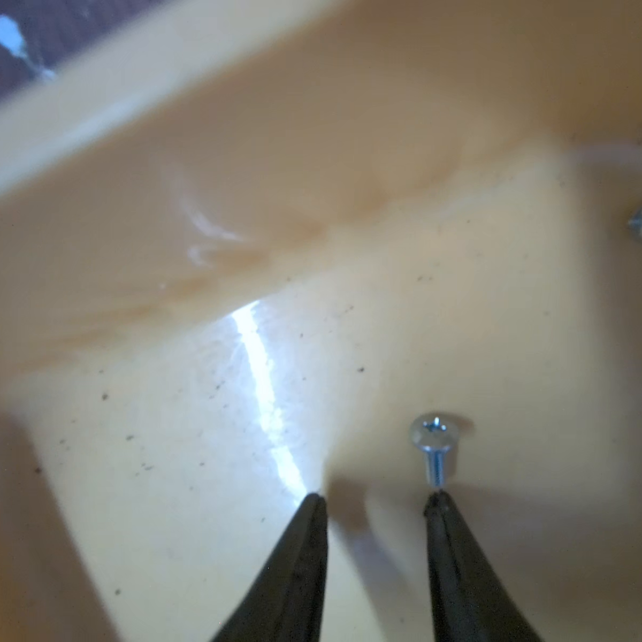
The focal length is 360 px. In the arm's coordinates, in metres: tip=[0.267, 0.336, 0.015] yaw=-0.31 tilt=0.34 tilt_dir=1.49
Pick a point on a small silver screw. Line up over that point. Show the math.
Small silver screw: pixel (433, 435)
Going straight down, the gripper lands at: (375, 507)
Error right in the picture ≈ 0.015 m
Error up in the picture ≈ 0.021 m
Picture right, in the arm's axes = (cos(yaw), sin(yaw)) = (cos(-0.31), sin(-0.31)) = (0.952, -0.305)
Picture up, in the arm's axes = (-sin(yaw), cos(yaw)) = (0.305, 0.952)
Move = error right × picture right + error up × picture up = 0.015 × (0.952, -0.305) + 0.021 × (0.305, 0.952) = (0.021, 0.015) m
Goal = tip + move = (0.267, 0.336) + (0.021, 0.015) = (0.288, 0.351) m
Distance to move = √(0.021² + 0.015²) = 0.026 m
Lined up to begin with (within 0.02 m)? 0.026 ≥ 0.02, so no
